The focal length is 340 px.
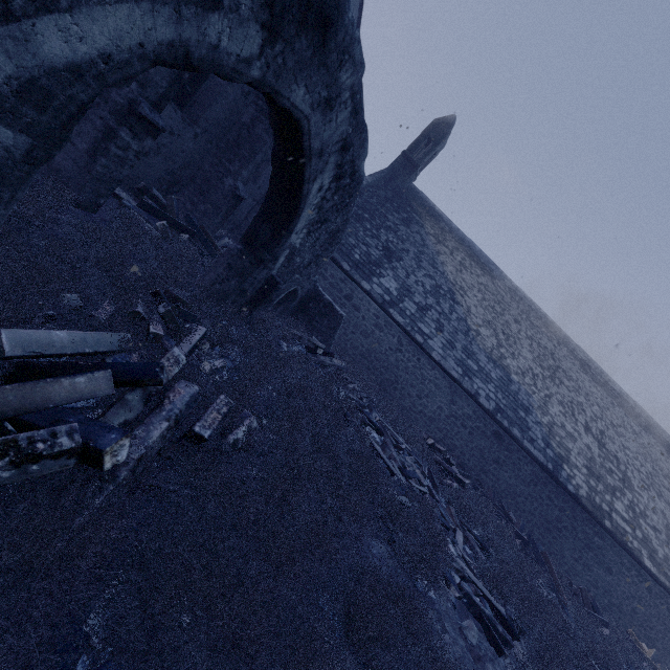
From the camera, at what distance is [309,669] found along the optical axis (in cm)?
270

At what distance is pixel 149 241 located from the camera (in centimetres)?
730

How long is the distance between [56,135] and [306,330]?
8.75 metres

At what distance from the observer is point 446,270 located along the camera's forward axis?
54.9 ft

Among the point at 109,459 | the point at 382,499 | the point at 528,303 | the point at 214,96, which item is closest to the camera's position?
the point at 109,459

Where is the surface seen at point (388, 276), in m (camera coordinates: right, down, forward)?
(2.35, -2.54, 14.63)

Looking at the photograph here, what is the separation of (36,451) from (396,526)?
205 inches

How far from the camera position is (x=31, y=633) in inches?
64.5

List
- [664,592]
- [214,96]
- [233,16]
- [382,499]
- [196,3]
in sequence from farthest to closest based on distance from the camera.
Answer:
[664,592], [214,96], [382,499], [233,16], [196,3]

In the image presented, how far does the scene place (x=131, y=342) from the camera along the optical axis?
377cm

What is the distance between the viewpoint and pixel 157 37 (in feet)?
8.58

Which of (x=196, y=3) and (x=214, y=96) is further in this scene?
(x=214, y=96)

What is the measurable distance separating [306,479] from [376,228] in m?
13.6

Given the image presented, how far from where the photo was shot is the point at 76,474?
215 cm

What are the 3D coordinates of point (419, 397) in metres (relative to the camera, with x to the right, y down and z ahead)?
(3.51, 2.59, 13.95)

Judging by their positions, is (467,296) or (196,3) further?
(467,296)

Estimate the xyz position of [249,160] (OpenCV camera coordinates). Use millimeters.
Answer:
(-2531, -5171, 9938)

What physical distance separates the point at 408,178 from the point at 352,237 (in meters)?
6.62

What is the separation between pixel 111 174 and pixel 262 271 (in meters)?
3.25

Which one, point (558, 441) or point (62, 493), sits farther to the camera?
point (558, 441)

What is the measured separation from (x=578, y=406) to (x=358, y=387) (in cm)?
1218

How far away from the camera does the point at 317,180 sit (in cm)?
606

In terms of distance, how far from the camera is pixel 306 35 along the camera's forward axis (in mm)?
3553
